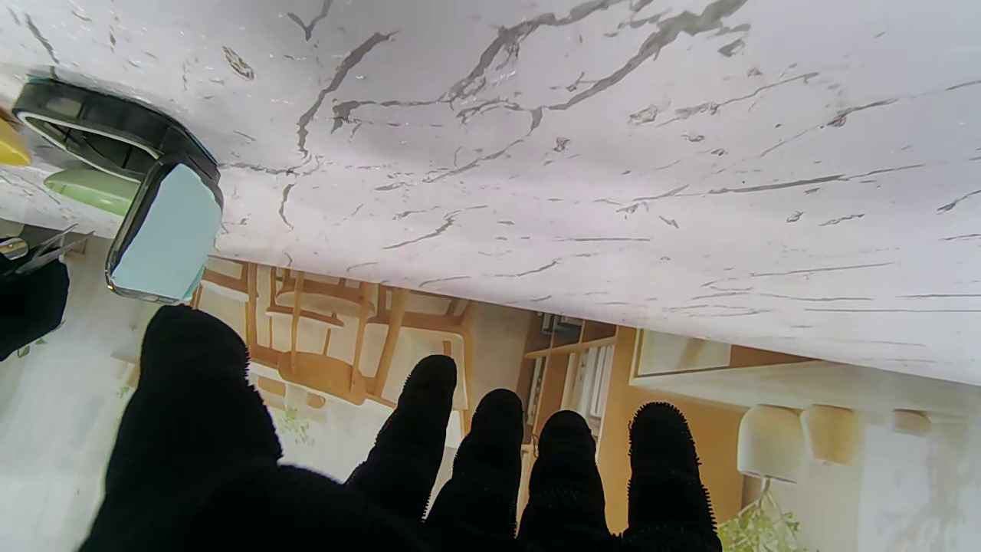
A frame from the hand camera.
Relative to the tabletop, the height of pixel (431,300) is 0.0 inches.
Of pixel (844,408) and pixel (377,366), pixel (844,408) is lower.
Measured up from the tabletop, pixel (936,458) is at 2.7 inches.
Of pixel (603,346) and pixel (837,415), pixel (603,346) is lower.
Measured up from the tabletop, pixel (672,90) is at 0.0 inches.
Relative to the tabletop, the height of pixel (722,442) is 3.9 inches.
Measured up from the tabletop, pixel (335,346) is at 3.6 inches.
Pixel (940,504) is 4.3 inches above the tabletop.
